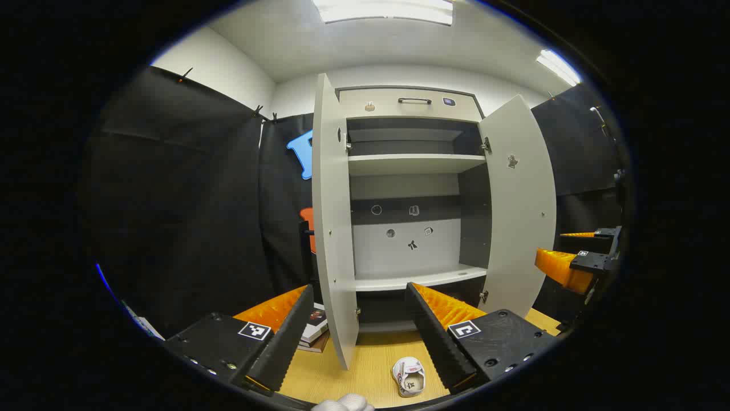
The shoe cabinet @ (411, 194) and pixel (269, 127) sit about 112.1 centimetres from each other.
Pixel (256, 137) and pixel (325, 114) sit about 105.0 centimetres from each other.
Pixel (380, 297) and pixel (461, 334) sit about 74.2 centimetres from each other.
